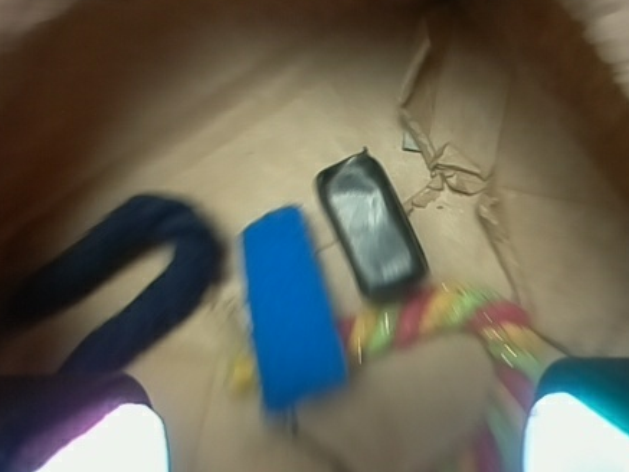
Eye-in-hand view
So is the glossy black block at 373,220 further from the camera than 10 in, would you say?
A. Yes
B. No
B. No

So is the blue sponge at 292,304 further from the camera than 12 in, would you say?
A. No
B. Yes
A. No

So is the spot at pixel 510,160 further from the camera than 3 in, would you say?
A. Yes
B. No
A. Yes

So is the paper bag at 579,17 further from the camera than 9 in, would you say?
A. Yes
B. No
B. No

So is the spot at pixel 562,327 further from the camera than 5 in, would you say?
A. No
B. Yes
B. Yes

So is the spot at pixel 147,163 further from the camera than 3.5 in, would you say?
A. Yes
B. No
A. Yes

